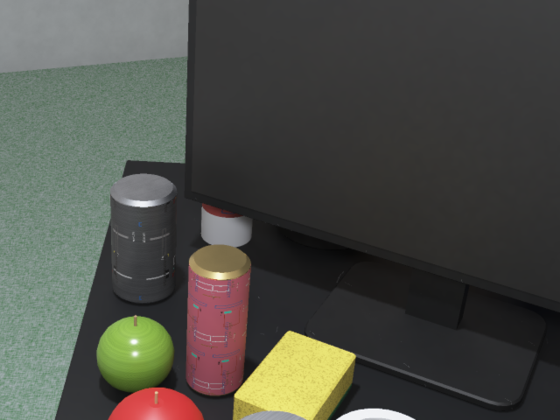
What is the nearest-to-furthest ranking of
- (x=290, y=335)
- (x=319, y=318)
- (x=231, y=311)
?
(x=231, y=311), (x=290, y=335), (x=319, y=318)

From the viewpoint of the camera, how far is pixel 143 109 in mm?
3116

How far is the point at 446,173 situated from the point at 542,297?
0.15m

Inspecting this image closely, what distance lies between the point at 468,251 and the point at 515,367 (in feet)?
0.40

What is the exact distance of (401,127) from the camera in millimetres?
824

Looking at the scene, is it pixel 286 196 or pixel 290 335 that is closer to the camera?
pixel 290 335

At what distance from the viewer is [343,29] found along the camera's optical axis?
80.8cm

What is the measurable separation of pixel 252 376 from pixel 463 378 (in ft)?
0.68

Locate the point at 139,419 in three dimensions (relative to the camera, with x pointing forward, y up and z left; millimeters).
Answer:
(671, -158, 106)

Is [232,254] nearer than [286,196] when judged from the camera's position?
Yes

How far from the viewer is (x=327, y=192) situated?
890mm

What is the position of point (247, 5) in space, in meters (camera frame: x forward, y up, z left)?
(0.841, 0.193, 0.031)

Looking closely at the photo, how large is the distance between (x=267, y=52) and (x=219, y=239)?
25.9 cm

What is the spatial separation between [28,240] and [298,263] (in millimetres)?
1478

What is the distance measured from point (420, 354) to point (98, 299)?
0.33 metres

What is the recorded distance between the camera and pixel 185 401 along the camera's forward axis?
2.285 feet

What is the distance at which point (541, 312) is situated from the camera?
960mm

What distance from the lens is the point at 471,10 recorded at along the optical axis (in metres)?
0.75

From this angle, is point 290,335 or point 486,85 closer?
point 486,85

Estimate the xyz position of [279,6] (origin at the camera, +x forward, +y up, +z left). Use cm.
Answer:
(82.7, 18.9, 0.0)

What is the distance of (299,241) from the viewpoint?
1.04 meters

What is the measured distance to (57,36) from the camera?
10.974 ft

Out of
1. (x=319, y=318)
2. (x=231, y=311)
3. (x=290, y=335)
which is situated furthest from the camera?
(x=319, y=318)
